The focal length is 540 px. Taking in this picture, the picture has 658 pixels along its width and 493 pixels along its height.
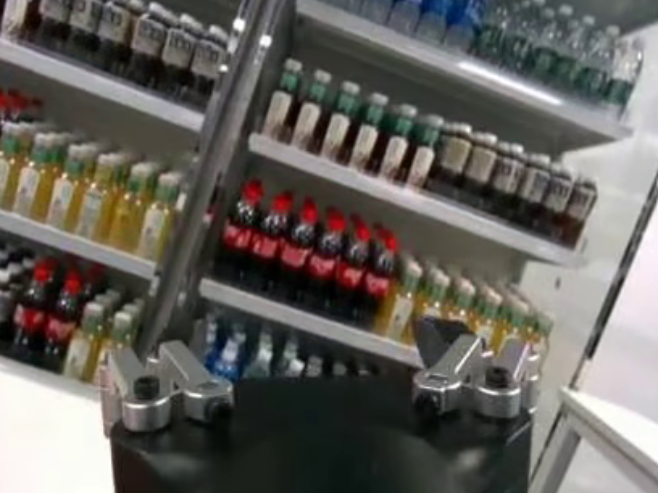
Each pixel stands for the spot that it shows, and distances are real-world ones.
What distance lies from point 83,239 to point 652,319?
1971 millimetres

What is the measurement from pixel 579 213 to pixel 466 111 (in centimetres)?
42.0

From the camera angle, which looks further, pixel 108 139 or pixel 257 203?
pixel 108 139

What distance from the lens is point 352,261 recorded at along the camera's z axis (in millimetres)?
1297

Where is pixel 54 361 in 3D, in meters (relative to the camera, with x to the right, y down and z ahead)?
(-0.655, 0.274, 1.258)

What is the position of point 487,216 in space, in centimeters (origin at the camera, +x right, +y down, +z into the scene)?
(39.0, -7.3, 131.8)

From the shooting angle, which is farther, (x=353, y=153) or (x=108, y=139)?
(x=108, y=139)

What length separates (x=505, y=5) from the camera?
1.291m

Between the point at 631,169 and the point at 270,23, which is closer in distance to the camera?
the point at 270,23

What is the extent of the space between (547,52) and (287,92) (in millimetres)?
631

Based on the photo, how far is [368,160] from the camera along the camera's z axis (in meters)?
1.309

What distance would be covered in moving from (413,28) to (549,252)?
64.4 cm

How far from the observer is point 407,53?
1.259 meters

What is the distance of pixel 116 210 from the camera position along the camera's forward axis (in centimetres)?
124.4

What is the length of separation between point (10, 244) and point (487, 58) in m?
1.344

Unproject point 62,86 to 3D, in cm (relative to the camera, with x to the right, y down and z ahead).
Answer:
(-73.7, -44.3, 146.0)

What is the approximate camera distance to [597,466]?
2150 millimetres

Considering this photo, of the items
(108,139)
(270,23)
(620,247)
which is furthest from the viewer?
(108,139)

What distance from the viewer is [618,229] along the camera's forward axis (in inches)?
50.14

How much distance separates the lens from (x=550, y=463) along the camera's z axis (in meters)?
1.187

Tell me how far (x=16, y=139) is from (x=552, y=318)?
135.1 centimetres

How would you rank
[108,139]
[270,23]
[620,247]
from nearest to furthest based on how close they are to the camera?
1. [270,23]
2. [620,247]
3. [108,139]

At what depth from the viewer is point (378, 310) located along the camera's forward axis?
1.336 m
